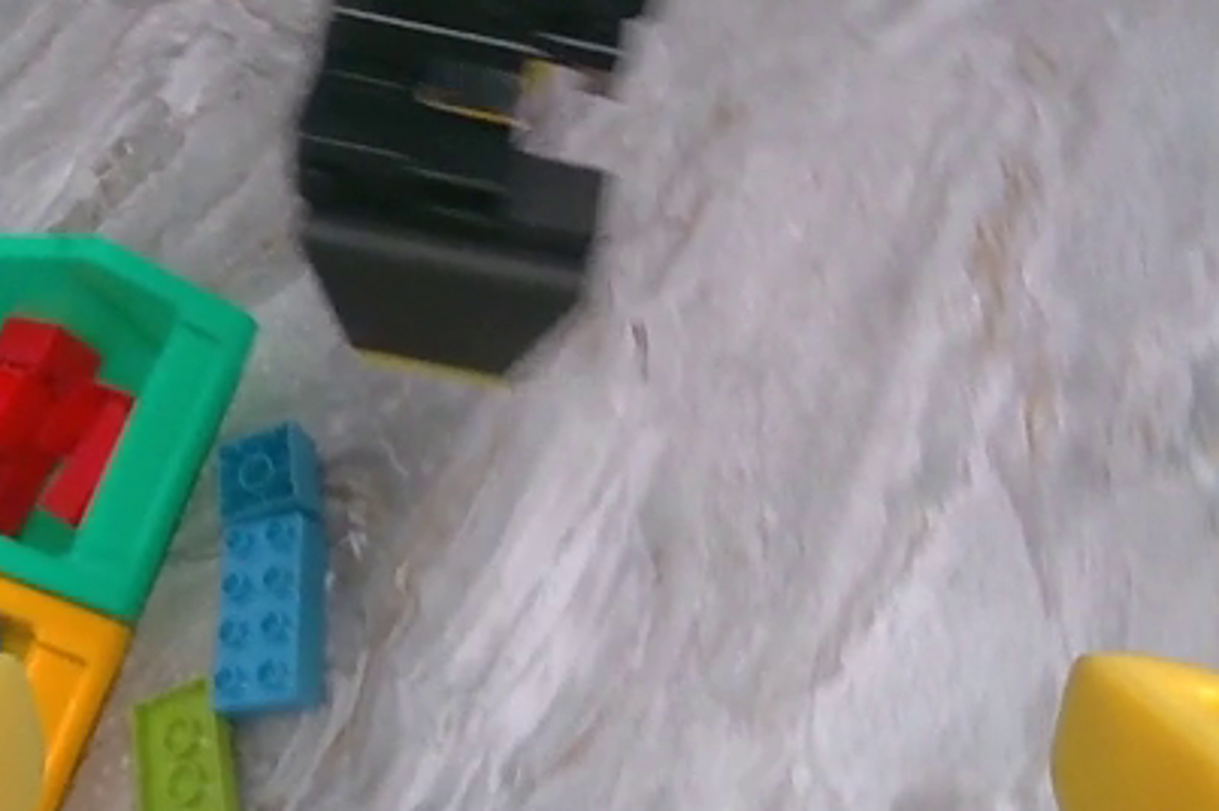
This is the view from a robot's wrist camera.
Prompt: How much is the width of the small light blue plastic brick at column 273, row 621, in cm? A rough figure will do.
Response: My estimate is 4 centimeters.

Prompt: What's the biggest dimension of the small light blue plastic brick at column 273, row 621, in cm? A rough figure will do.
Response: It comes to about 6 centimeters.

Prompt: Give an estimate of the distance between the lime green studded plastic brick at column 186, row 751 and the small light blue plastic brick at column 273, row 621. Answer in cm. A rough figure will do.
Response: I get 5 centimeters.

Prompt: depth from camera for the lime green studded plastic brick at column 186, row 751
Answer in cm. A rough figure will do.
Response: Estimated at 39 centimeters.

